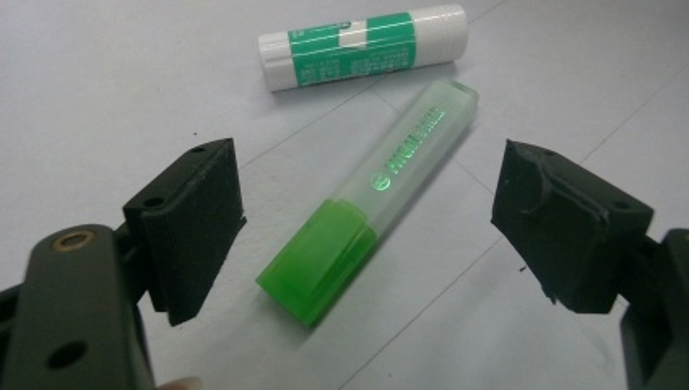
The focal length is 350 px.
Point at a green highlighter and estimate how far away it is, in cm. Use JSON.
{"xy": [309, 272], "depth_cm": 11.7}
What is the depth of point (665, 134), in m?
0.155
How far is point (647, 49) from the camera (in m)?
0.179
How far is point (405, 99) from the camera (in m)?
0.170
